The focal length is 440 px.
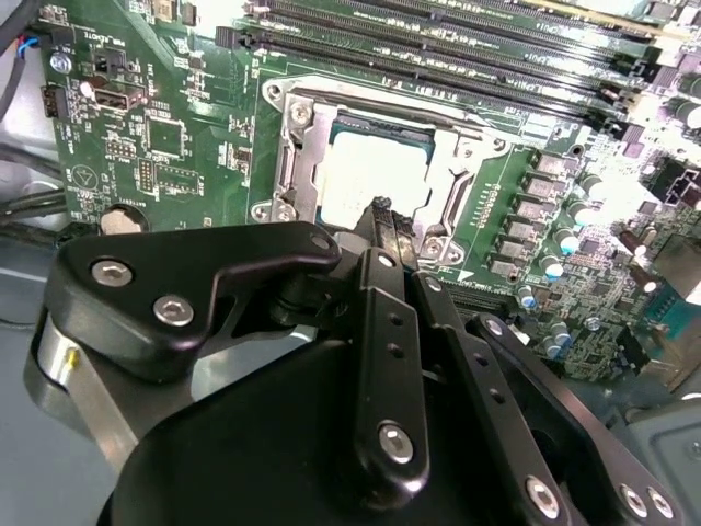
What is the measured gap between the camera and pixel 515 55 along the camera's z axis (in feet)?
0.519

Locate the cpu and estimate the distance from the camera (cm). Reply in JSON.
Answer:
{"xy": [371, 167], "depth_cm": 18.0}

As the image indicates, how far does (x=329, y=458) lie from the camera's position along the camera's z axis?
0.210 ft

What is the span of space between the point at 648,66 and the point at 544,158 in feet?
0.144

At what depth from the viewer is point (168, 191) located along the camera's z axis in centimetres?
20.3

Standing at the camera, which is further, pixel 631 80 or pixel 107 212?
pixel 107 212

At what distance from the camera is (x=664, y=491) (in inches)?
3.22

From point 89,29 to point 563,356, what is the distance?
27.1cm

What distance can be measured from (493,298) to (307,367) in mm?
160

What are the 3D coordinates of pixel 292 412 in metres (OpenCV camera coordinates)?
(-0.009, 0.024, 0.069)

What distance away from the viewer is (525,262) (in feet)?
0.678

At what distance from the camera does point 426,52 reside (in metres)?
0.160

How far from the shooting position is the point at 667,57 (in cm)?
14.4

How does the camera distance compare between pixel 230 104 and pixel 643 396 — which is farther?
pixel 643 396

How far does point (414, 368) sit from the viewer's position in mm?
80

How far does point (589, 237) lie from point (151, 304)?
0.629 ft

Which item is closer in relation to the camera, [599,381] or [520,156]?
[520,156]

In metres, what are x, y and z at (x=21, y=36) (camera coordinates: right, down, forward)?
(-0.117, -0.080, 0.154)
